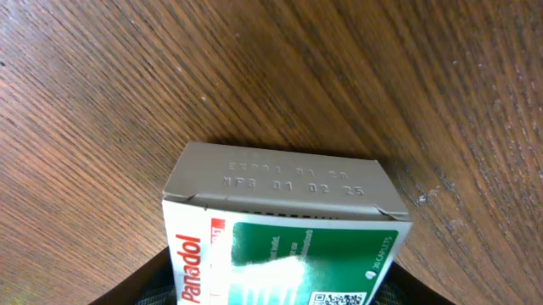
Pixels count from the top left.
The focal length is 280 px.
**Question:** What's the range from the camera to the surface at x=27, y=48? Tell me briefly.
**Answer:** Roughly 65 mm from the viewpoint.

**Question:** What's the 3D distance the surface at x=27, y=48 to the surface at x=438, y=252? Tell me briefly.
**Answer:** Around 139 mm, point to point.

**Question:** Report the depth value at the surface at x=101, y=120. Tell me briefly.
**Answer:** 75 mm from the camera.

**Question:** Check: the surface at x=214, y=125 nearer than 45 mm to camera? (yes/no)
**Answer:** No

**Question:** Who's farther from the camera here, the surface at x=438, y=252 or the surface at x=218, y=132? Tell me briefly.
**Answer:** The surface at x=438, y=252 is farther.

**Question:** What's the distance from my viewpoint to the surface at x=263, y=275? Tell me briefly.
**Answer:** 63 mm from the camera.

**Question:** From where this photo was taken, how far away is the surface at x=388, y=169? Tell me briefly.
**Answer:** 82 mm from the camera.

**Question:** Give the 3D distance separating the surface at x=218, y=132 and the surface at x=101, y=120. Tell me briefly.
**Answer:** The distance is about 32 mm.

